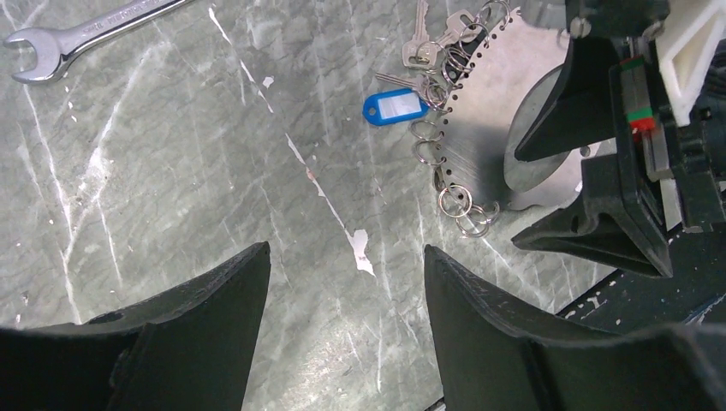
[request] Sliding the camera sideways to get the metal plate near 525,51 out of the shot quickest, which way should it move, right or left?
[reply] left
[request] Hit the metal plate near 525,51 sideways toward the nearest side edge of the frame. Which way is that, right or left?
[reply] right
